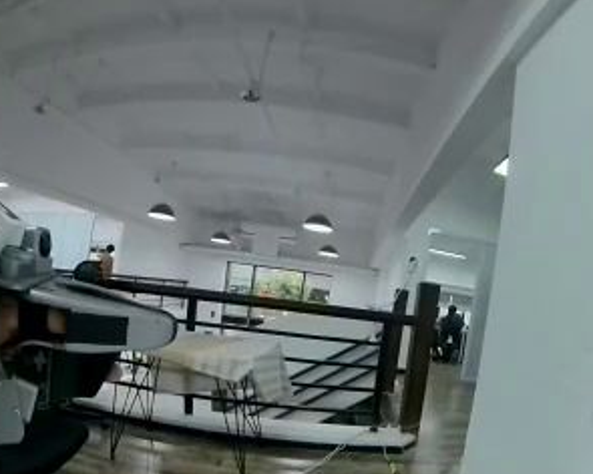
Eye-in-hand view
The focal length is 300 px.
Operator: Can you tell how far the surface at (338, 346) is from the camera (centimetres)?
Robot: roughly 226cm
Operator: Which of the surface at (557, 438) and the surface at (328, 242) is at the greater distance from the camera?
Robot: the surface at (328, 242)
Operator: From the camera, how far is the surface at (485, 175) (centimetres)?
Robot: roughly 397cm
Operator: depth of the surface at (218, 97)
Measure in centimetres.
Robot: roughly 474cm
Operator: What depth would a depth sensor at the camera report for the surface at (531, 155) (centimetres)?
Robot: roughly 77cm
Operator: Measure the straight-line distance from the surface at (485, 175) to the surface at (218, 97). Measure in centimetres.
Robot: roughly 400cm
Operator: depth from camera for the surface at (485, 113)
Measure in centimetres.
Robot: roughly 141cm
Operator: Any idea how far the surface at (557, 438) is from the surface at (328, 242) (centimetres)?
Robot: roughly 538cm
